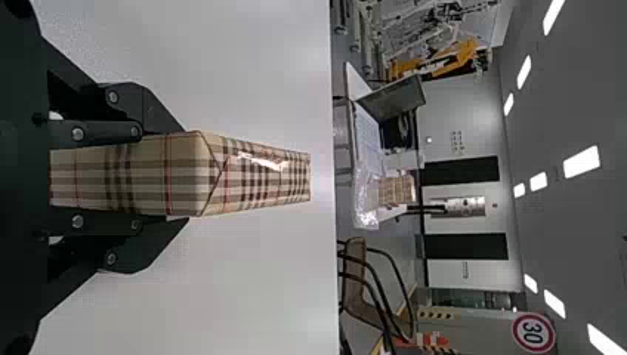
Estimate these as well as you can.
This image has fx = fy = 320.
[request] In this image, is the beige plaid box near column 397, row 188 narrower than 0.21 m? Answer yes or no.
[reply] Yes.
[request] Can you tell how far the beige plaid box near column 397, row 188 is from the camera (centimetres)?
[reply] About 123.9 cm.
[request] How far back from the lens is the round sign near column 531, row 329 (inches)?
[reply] About 154.5 in.
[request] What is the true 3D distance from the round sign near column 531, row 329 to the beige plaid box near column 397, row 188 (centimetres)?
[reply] About 399.9 cm.
